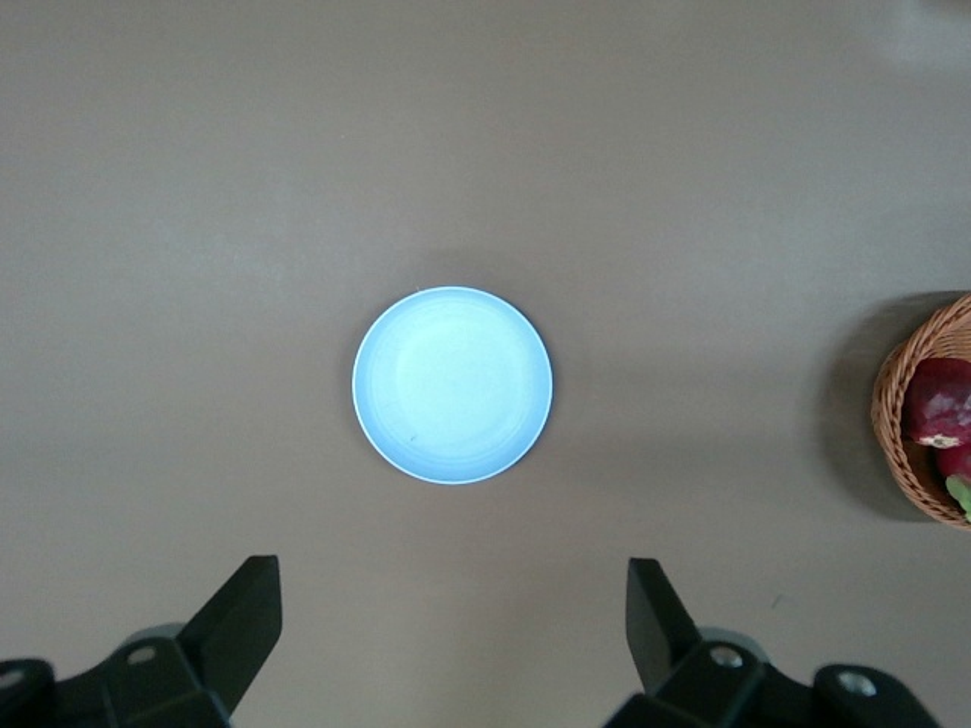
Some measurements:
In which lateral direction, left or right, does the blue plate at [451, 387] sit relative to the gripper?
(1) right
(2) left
2
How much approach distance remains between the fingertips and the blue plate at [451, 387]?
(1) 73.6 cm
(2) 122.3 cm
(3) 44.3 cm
3
